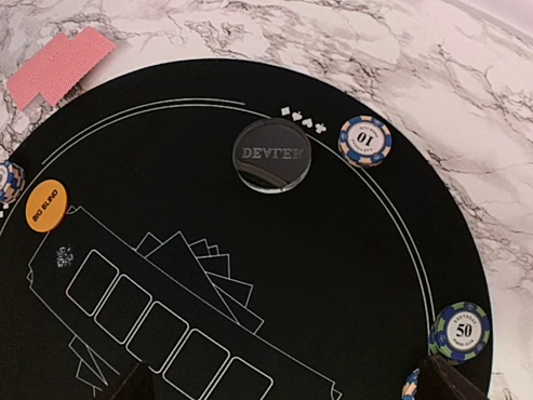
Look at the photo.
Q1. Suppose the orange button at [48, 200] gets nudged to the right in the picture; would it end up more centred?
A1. yes

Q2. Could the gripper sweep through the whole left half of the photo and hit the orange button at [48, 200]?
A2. yes

